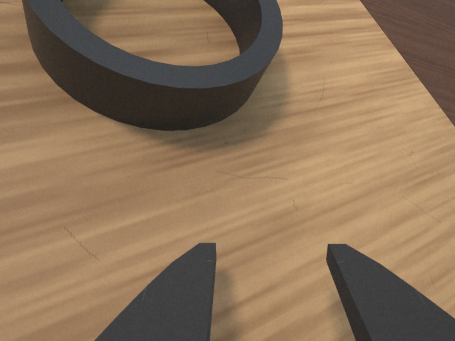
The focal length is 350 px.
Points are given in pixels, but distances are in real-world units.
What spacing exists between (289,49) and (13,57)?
119 millimetres

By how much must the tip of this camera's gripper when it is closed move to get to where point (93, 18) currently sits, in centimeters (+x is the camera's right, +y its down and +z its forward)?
(-6.6, -8.3, 4.2)

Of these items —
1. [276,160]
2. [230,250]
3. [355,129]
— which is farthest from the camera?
[355,129]

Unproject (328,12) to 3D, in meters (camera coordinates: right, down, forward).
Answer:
(0.058, -0.090, 0.199)

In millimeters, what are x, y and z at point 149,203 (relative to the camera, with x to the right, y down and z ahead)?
(-25, 11, 112)

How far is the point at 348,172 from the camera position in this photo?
0.147 meters

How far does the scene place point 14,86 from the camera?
0.115 metres

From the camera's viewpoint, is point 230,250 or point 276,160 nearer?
point 230,250

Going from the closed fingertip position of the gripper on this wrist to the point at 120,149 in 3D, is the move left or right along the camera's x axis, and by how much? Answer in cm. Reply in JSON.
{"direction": "left", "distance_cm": 4.8}

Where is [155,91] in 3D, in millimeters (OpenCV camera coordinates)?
(-22, -24, 107)

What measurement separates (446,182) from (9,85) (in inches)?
7.30

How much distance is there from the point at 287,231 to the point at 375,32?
5.82 inches

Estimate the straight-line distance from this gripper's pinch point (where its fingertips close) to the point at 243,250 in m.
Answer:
0.019

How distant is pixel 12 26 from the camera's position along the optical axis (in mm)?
125

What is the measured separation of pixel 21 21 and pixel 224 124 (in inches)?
3.29

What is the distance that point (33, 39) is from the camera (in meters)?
0.116

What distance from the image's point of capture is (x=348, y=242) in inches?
5.13

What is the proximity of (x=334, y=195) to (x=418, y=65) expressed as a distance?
0.398ft

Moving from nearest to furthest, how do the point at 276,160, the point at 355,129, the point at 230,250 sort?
1. the point at 230,250
2. the point at 276,160
3. the point at 355,129

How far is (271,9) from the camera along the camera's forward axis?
0.461 feet

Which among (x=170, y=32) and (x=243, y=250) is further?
(x=170, y=32)

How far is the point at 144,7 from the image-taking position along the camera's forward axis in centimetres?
15.2

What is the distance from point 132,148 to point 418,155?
0.133 metres

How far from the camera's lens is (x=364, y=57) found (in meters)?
0.190

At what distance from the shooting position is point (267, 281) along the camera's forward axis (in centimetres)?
11.3

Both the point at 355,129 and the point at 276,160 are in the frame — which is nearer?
the point at 276,160
